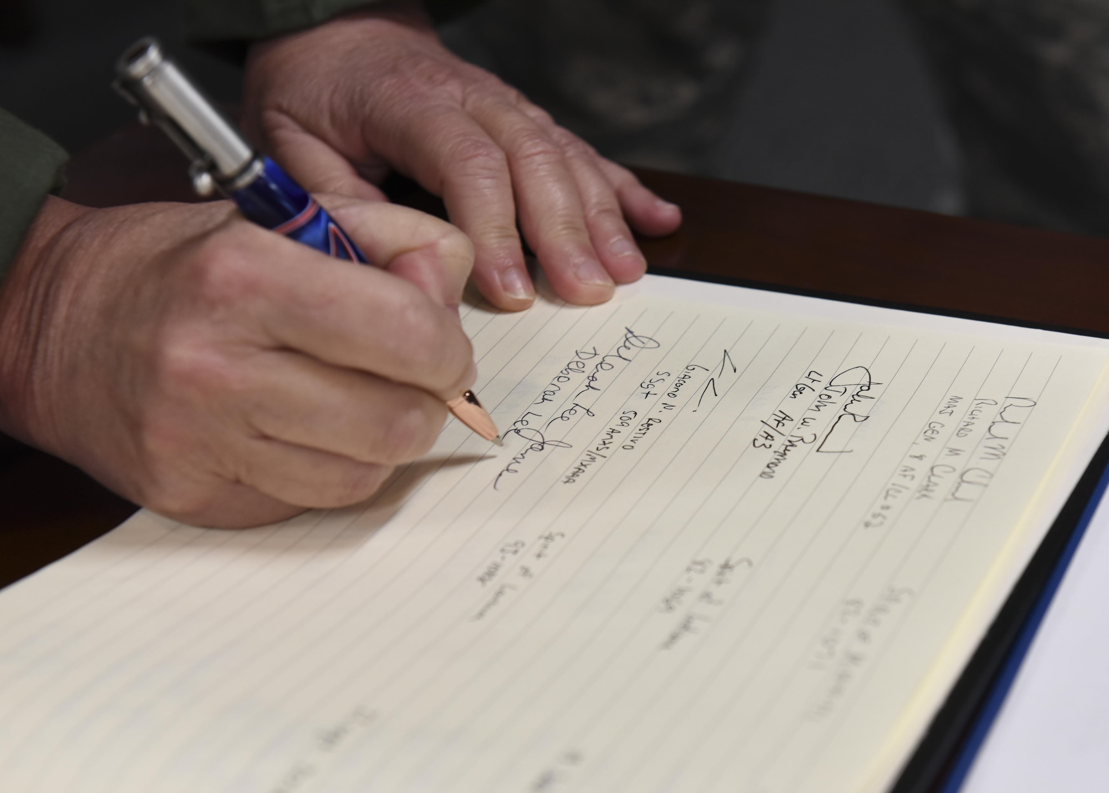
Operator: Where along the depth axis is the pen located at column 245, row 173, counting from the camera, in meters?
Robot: About 0.32 meters.
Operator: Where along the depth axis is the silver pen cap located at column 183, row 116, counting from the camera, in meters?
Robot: About 0.31 meters.
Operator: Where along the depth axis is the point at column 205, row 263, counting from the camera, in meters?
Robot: About 0.32 meters.
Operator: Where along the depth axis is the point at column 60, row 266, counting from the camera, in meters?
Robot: About 0.37 meters.
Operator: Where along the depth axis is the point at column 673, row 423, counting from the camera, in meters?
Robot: About 0.38 meters.
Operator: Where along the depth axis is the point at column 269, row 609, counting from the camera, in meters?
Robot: About 0.33 meters.
